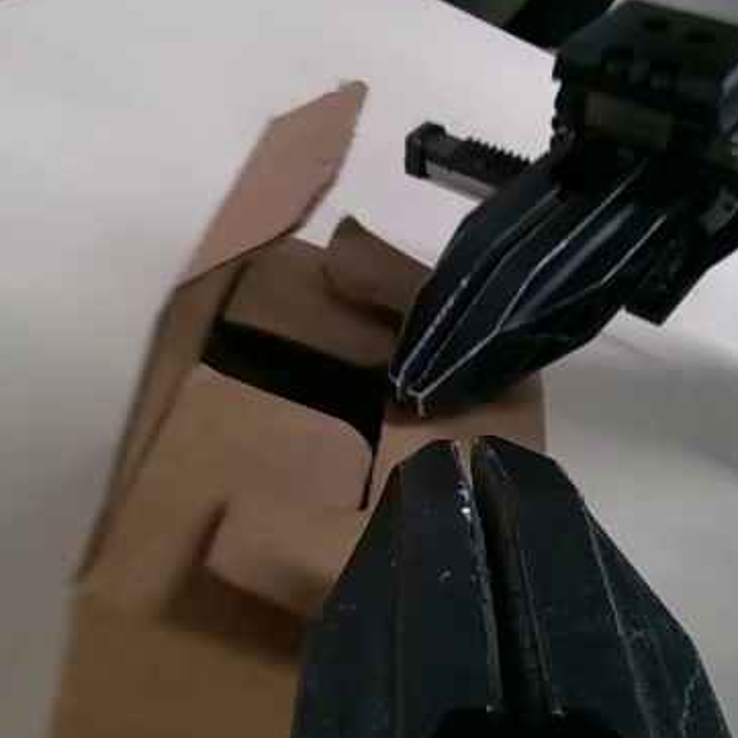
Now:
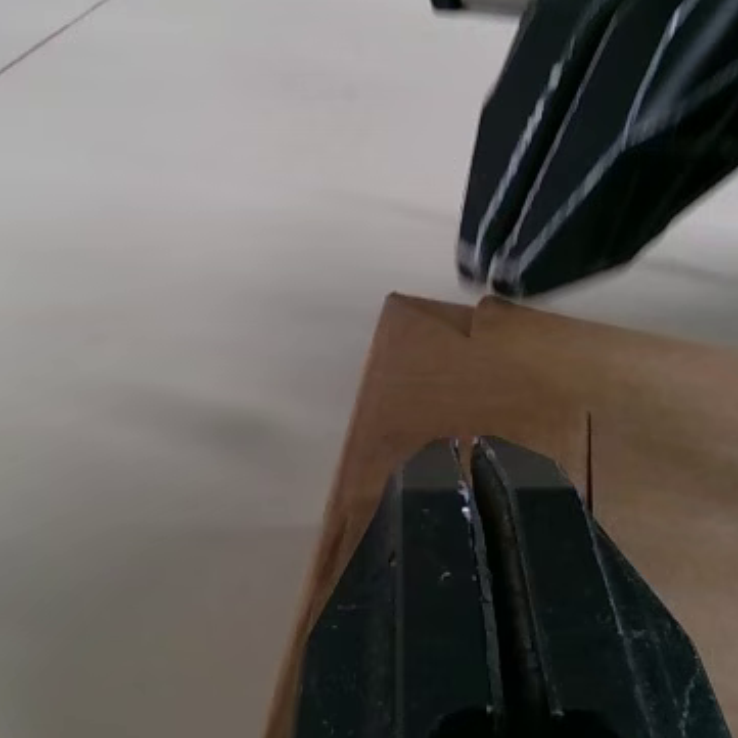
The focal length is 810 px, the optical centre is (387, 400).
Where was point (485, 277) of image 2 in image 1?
moved
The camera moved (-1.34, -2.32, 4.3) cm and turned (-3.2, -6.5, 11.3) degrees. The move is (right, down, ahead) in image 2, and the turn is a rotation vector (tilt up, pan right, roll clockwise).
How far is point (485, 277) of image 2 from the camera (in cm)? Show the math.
In image 1: it moved, so can't triangulate
Estimated depth: about 9.0 cm
